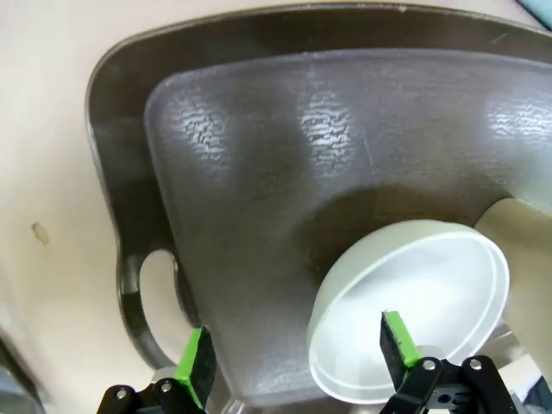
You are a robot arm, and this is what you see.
How much farther than pixel (130,396) is the tray floor at (260,198) from the camera? -> About 8.0 centimetres
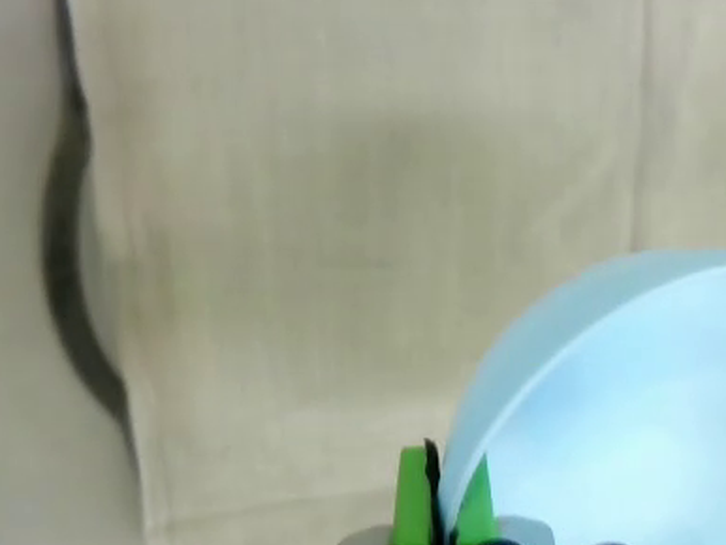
How much farther than the pale blue bowl at (672,416) is pixel (307,427) from the camera? -> About 11.0 centimetres
